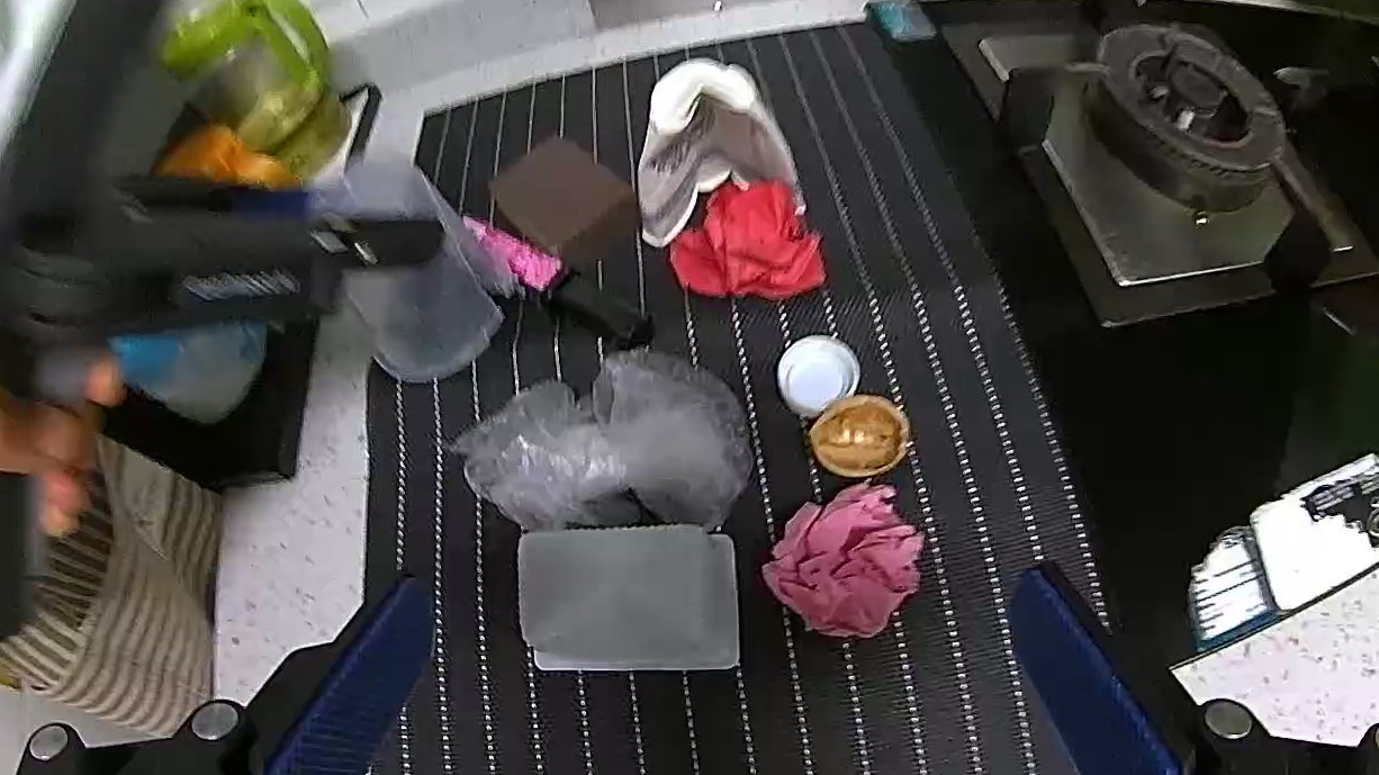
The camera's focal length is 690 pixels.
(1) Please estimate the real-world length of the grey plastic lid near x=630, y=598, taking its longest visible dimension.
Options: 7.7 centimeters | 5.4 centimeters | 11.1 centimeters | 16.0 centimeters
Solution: 7.7 centimeters
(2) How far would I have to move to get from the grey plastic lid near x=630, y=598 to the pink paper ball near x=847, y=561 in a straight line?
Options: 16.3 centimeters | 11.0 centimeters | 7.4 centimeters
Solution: 7.4 centimeters
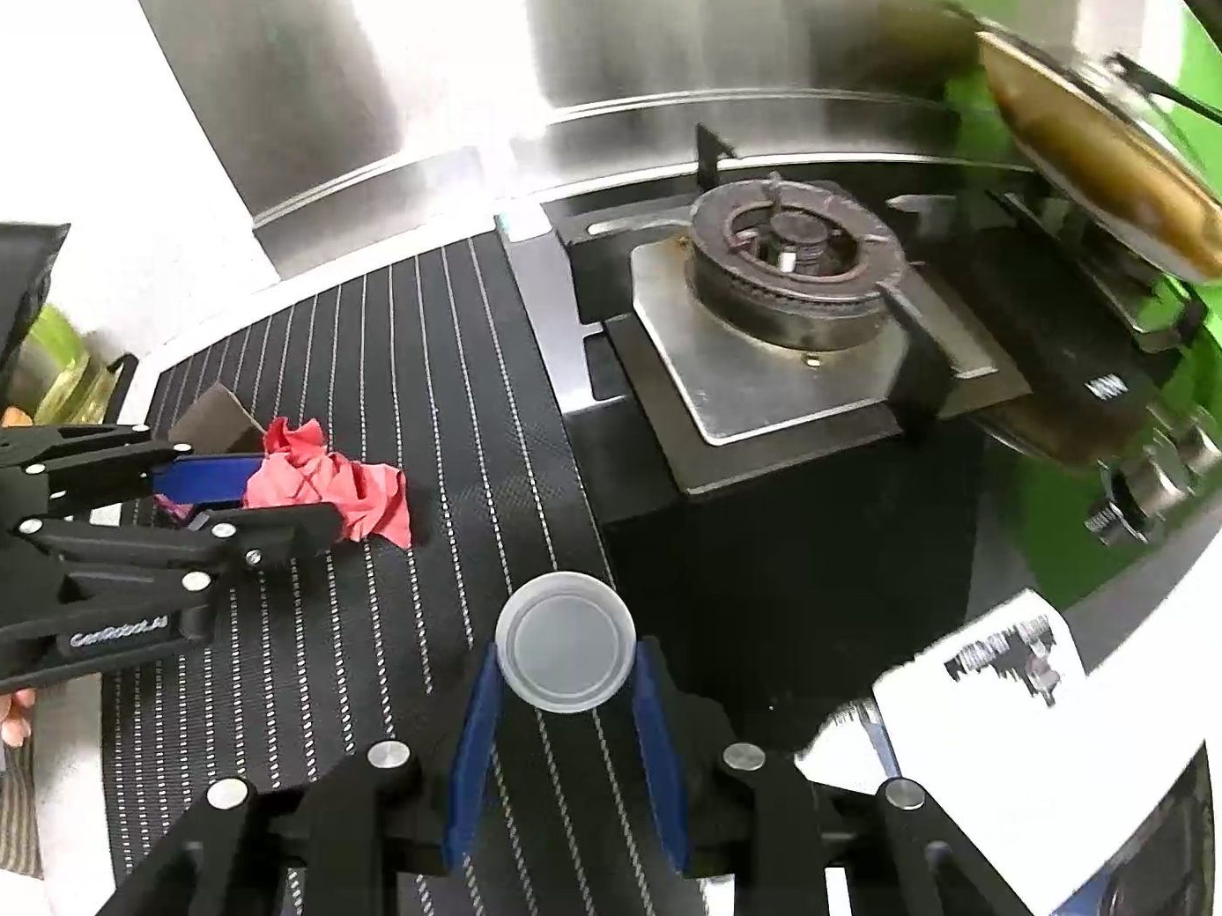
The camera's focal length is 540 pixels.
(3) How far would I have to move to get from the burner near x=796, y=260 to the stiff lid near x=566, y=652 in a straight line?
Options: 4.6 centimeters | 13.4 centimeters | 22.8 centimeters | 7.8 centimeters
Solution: 22.8 centimeters
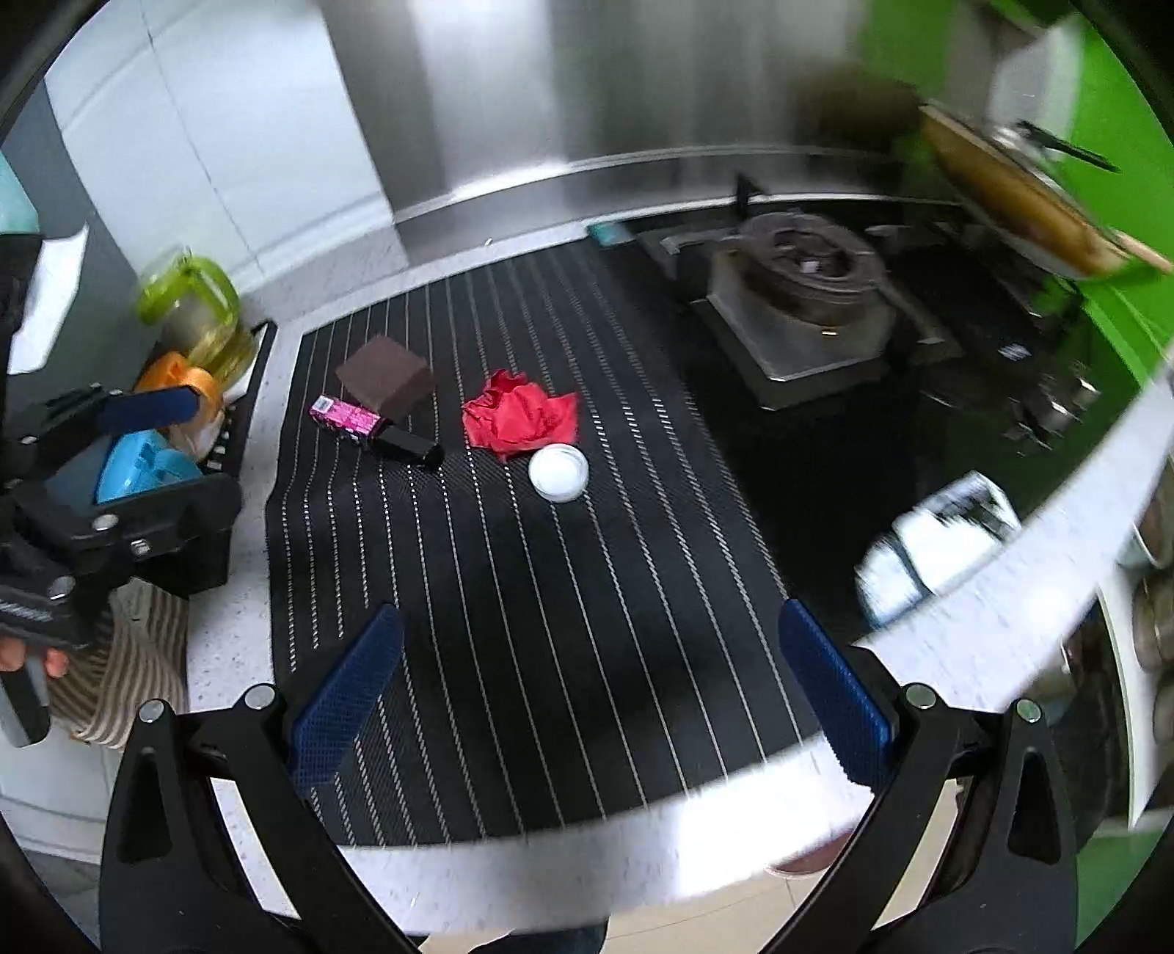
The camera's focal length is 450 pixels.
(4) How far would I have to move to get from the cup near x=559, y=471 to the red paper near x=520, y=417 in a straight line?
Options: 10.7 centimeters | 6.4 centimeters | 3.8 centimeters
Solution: 3.8 centimeters
